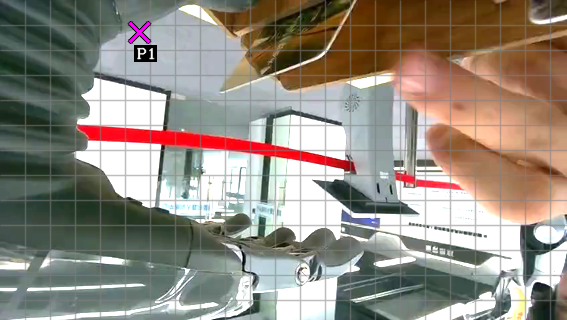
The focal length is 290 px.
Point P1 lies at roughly 1.99 meters from the camera.
